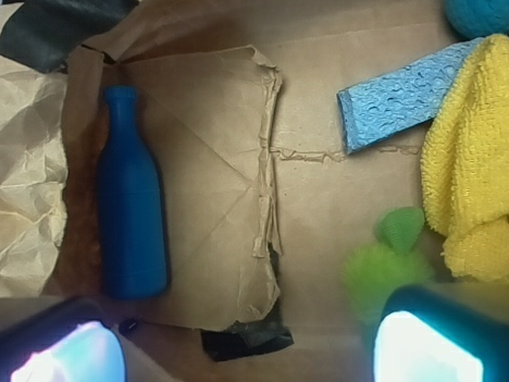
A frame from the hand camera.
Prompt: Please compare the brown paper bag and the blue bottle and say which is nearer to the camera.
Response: the brown paper bag

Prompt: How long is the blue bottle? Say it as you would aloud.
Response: one hundred ten millimetres

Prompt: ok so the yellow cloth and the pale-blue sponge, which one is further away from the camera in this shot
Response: the pale-blue sponge

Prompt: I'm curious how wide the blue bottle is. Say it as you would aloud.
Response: thirty-three millimetres

